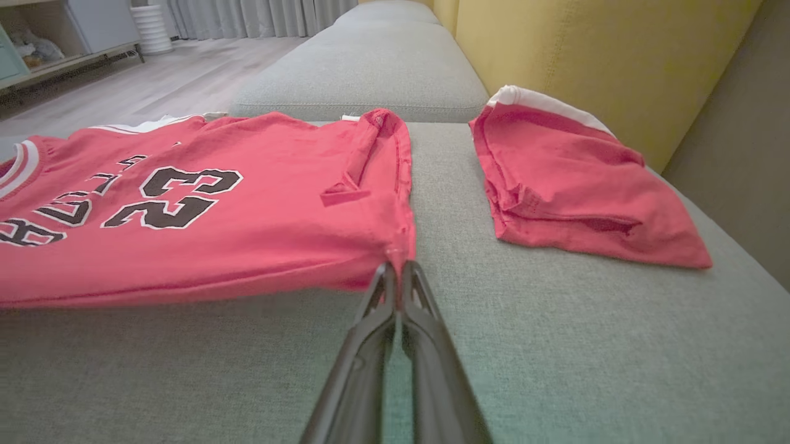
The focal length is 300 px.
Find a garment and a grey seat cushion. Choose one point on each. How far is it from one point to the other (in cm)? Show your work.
Garment: at (187, 208), depth ≈ 20.5 cm
Grey seat cushion: at (366, 66), depth ≈ 67.1 cm
Offset in the image plane ≈ 38.2 cm
Depth offset = 67.1 − 20.5 = 46.6 cm
Distance = √(offset in the image plane² + depth offset²) = √(38.2² + 46.6²) = 60.3 cm
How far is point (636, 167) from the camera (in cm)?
24.7
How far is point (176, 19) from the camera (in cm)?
285.6
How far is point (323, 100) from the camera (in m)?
0.561
